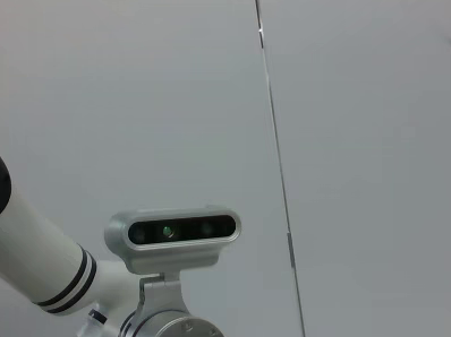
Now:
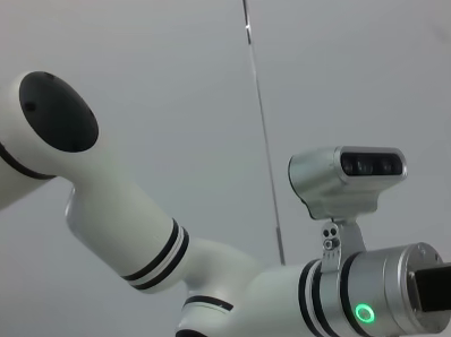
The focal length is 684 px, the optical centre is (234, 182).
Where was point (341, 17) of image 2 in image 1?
[353, 23]
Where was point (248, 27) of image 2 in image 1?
[261, 31]
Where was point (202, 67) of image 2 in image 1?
[215, 71]
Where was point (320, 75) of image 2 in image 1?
[331, 80]
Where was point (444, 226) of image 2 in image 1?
out of view
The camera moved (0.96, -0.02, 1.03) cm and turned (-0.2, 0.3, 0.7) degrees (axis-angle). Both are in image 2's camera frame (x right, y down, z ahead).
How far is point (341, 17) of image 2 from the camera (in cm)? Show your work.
Same point in image 1: (353, 23)
Lens distortion: small
Without the rotation = (353, 23) rotated by (0.2, -0.3, -0.7) degrees = (347, 19)
Disparity in x = 347 − 341 = 6 px, too small to triangulate
Depth by eye ≈ 85.0 cm
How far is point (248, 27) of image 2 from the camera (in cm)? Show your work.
Same point in image 1: (261, 31)
Lens distortion: small
Without the rotation = (261, 31) rotated by (0.2, -0.3, -0.7) degrees = (256, 28)
Disparity in x = 256 − 248 = 8 px, too small to triangulate
Depth by eye ≈ 84.4 cm
